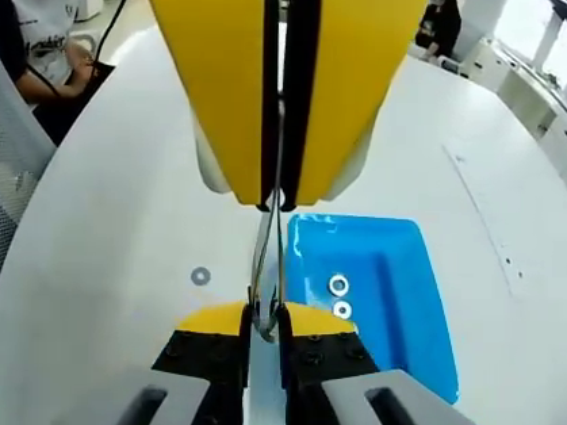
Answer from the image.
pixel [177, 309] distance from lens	20.2 cm
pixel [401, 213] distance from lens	31.7 cm
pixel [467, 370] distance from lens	21.4 cm
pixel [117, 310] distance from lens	18.6 cm
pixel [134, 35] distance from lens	189.0 cm
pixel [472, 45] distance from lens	159.4 cm
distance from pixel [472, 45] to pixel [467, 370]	237.8 cm
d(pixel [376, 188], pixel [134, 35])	256.6 cm
